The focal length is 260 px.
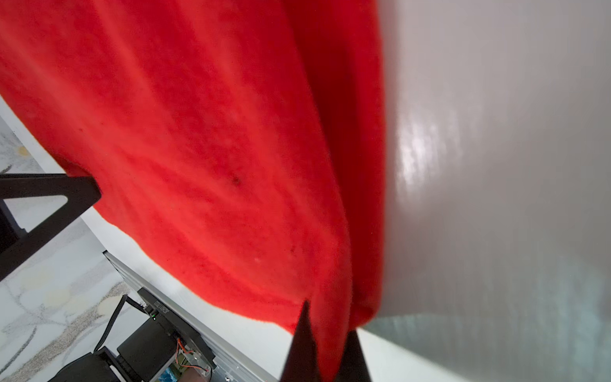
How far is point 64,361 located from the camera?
2.088 ft

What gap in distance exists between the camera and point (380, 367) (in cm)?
11.2

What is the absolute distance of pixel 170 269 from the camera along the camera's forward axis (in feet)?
0.533

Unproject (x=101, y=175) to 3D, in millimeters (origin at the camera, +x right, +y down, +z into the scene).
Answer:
(-126, -9, 170)

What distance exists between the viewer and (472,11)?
3.4 cm

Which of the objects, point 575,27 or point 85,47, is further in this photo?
point 85,47

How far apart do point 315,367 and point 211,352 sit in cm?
34.5

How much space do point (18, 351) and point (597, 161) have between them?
2.874 feet

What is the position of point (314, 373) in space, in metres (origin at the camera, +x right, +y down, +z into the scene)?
(0.003, 0.042, 0.068)

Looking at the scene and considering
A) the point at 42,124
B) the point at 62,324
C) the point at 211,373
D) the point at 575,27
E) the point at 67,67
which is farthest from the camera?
the point at 62,324

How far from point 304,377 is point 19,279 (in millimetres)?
765

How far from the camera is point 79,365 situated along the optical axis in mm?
389

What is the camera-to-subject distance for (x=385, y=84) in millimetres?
43

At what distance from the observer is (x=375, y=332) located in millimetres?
101

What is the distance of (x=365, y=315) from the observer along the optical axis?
89 mm

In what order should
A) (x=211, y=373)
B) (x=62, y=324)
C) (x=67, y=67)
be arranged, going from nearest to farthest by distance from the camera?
(x=67, y=67)
(x=211, y=373)
(x=62, y=324)

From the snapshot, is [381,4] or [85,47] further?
[85,47]

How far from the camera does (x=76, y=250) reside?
2.050 ft

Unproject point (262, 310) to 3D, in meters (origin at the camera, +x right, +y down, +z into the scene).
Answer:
(-0.019, 0.049, 0.122)

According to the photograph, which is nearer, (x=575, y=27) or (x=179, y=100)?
(x=575, y=27)

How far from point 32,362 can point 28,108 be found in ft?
2.261

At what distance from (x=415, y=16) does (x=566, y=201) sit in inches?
1.37
